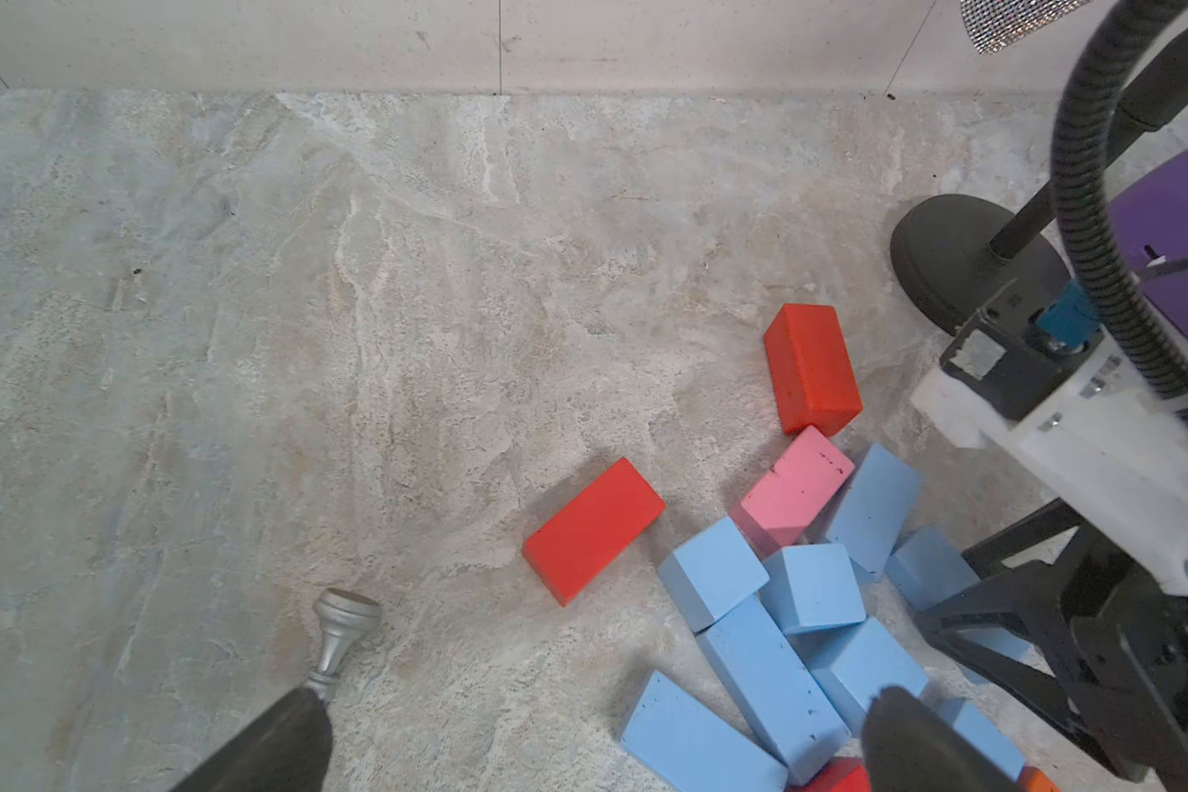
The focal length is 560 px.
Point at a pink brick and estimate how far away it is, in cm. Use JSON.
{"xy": [792, 493], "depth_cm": 25.6}
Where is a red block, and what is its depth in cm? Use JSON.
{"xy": [580, 542], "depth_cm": 23.2}
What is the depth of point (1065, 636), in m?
0.18
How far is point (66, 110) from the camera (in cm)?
32.1
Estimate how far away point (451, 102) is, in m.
0.37
